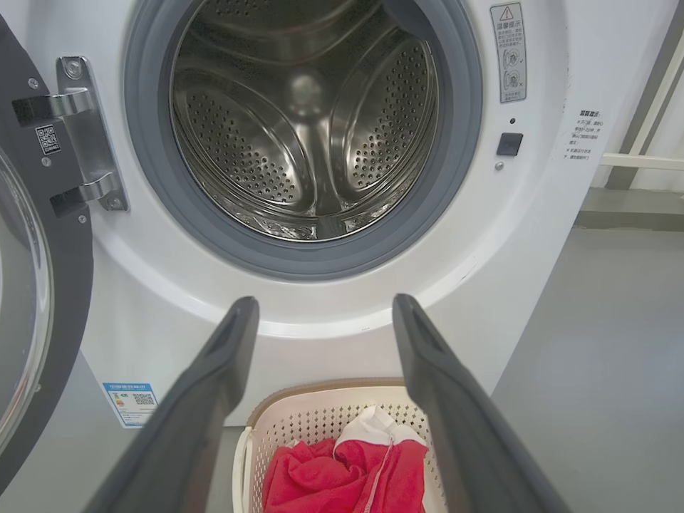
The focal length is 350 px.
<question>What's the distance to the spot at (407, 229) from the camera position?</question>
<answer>0.416m</answer>
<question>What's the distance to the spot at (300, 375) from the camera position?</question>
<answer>0.516m</answer>
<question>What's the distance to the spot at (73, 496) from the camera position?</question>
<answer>0.428m</answer>
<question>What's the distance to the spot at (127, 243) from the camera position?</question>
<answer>0.384m</answer>
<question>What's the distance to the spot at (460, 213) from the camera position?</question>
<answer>0.405m</answer>
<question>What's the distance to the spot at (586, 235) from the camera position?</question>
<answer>1.304m</answer>
